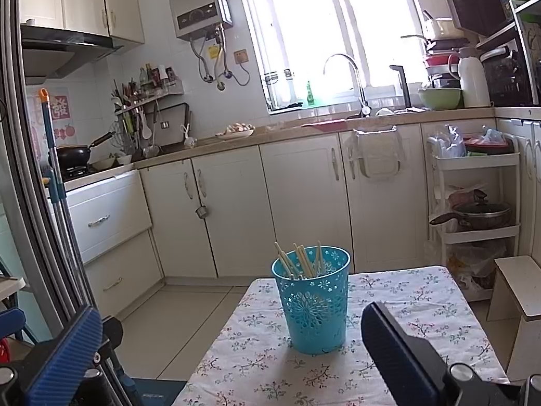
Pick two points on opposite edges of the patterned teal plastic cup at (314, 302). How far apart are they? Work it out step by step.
Physical size ≈ 10.8 cm
Endpoints: (283, 311), (347, 293)
Size in pixels = √((347 − 283)² + (311 − 293)²) = 66 px
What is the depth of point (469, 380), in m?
0.060
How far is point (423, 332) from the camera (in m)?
0.468
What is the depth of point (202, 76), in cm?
196.1
